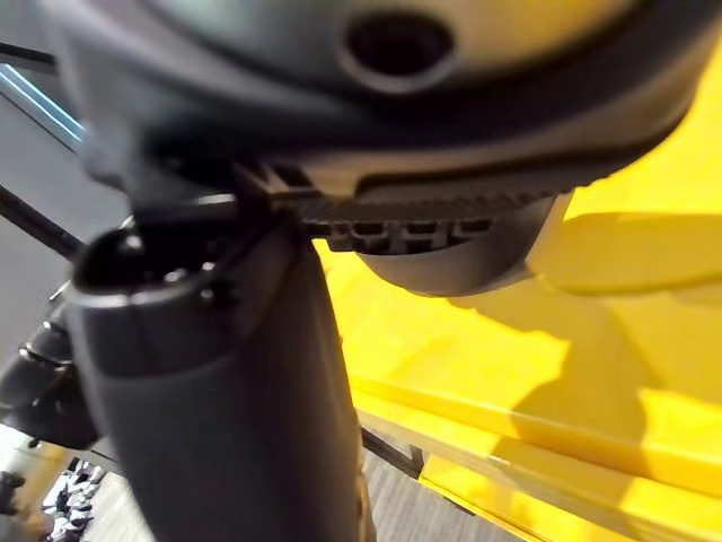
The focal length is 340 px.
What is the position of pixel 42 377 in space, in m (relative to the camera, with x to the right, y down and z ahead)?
(-0.239, 0.075, 0.247)

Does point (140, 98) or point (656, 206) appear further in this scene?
point (656, 206)

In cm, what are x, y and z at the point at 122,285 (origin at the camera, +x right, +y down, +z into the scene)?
(-3.7, 0.1, 5.1)

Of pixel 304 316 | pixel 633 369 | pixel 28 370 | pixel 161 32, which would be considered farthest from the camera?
pixel 28 370

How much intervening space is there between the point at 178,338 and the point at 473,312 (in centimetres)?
15.7

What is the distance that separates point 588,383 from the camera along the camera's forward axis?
12.8 centimetres

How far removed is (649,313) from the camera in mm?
130

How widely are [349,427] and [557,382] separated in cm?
9.9

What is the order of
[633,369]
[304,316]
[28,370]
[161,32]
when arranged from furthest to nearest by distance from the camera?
[28,370], [633,369], [304,316], [161,32]

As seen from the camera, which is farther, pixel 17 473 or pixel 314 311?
pixel 17 473

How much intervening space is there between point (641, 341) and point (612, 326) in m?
0.011

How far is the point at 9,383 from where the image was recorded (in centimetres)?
24.0

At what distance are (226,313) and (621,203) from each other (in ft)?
0.613

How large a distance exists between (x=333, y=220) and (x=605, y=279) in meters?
0.135

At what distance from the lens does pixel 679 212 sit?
14.5 cm

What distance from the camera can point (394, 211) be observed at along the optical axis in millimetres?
65

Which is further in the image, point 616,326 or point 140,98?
point 616,326

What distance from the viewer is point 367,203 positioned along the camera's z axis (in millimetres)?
62

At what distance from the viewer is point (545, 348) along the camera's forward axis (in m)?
0.146

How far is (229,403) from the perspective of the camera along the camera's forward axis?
5.0 cm

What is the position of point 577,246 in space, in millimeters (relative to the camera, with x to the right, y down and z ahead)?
(100, -14, 163)

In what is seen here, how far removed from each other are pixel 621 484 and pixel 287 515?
11.4 centimetres

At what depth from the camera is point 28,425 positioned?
9.59 inches
